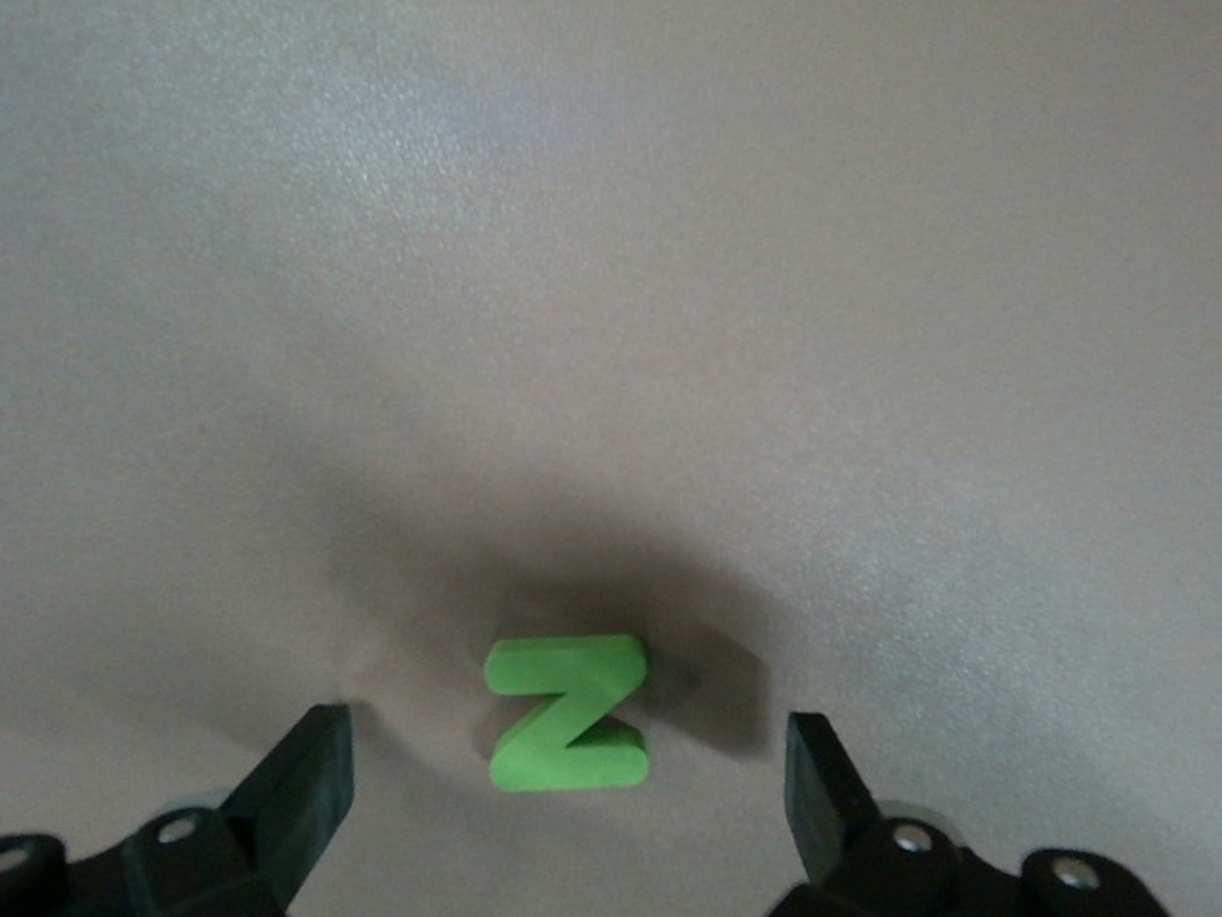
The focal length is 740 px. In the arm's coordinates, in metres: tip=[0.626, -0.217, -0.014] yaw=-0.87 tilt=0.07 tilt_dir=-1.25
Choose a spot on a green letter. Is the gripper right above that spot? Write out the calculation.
Green letter: at (558, 749)
Spot straight below the gripper: (570, 746)
Offset right in the picture ≈ -0.003 m
Offset up in the picture ≈ 0.008 m
Picture right, in the arm's axes = (cos(yaw), sin(yaw)) = (cos(-0.87), sin(-0.87)) = (0.645, -0.764)
Picture up, in the arm's axes = (-sin(yaw), cos(yaw)) = (0.764, 0.645)
Move = offset right × picture right + offset up × picture up = -0.003 × (0.645, -0.764) + 0.008 × (0.764, 0.645) = (0.004, 0.007) m
New position = tip + move = (0.626, -0.217) + (0.004, 0.007) = (0.630, -0.210) m
Distance to move = √(0.004² + 0.007²) = 0.008 m
Lined up (within 0.02 m)? 0.008 < 0.02, so yes
